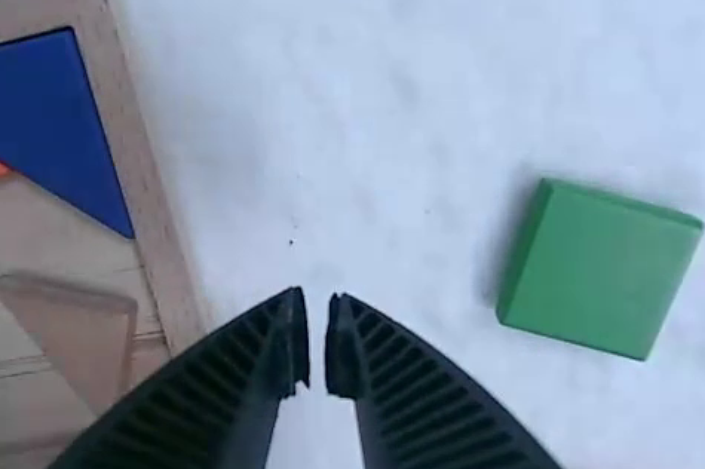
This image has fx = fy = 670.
Q1. Any idea how wide the green square near (600,270) is, in centimeters? Digits only.
A1. 4

Q2. What is the Euclidean distance between the counter near (446,8) and the green square near (600,270), in centimeters? Digits only.
A2. 7

Q3. depth of the counter near (446,8)
Answer in centimeters. Digits only.
A3. 14

Q4. Along the viewing direction, how far away is the green square near (600,270), in centimeters? Digits only.
A4. 15

